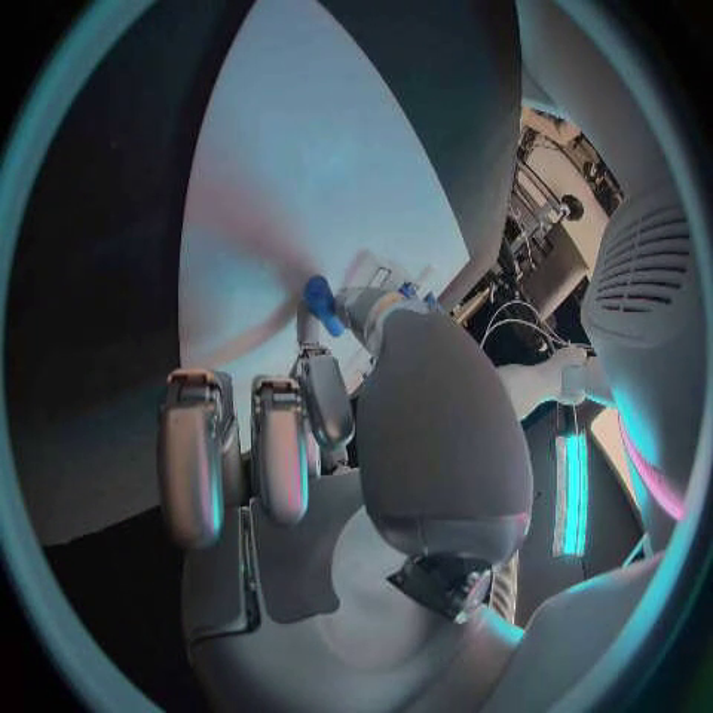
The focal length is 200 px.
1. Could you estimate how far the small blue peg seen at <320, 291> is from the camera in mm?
117 mm
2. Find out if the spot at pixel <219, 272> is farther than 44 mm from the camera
yes
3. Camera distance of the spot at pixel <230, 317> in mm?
95 mm
